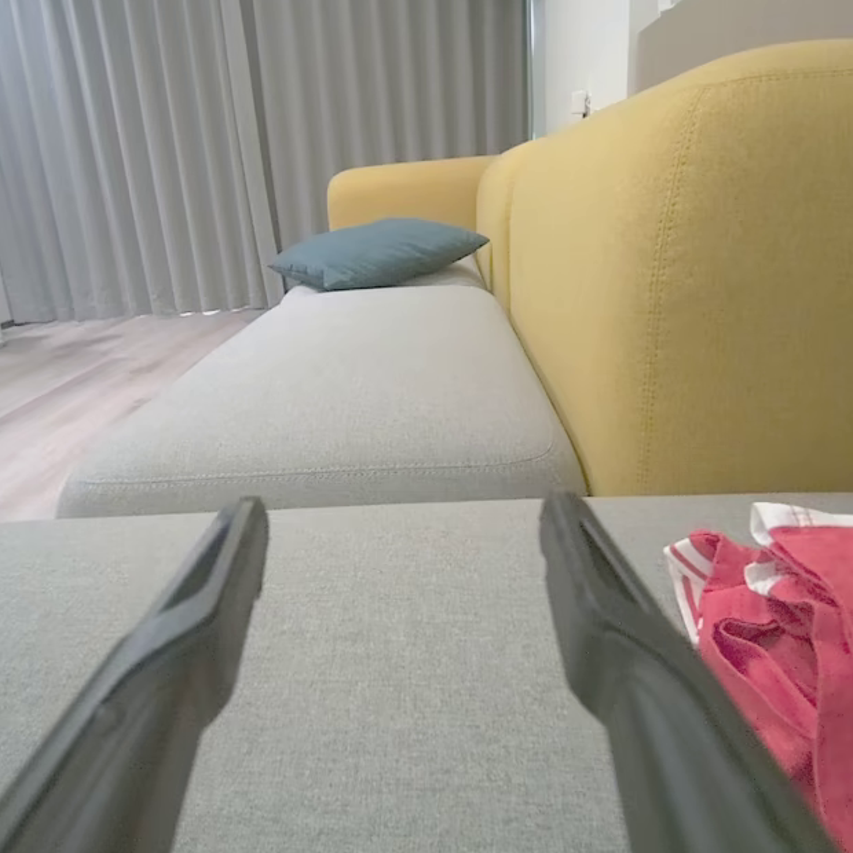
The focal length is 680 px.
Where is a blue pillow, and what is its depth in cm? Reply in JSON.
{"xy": [390, 251], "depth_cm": 174.3}
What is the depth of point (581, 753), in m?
0.257
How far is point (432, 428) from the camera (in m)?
0.707
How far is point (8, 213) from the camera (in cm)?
378.7
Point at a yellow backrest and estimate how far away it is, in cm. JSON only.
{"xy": [757, 271], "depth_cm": 51.6}
